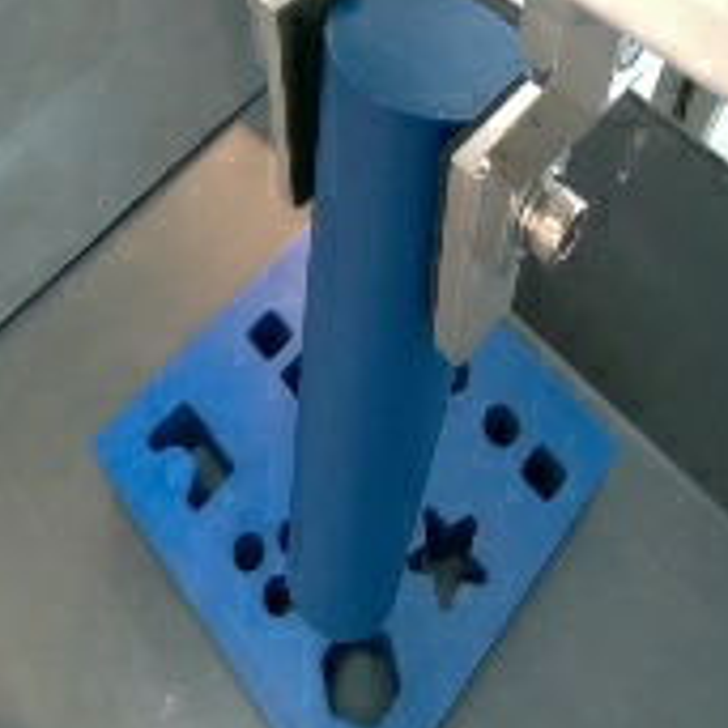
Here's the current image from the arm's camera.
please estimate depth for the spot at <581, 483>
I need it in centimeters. 39.4 centimeters
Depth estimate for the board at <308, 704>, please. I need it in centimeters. 34.4 centimeters
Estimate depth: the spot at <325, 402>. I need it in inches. 6.4 inches
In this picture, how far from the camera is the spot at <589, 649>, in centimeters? 40.7 centimeters
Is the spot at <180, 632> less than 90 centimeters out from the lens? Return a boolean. true
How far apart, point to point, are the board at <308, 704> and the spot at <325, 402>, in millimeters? 222 millimeters
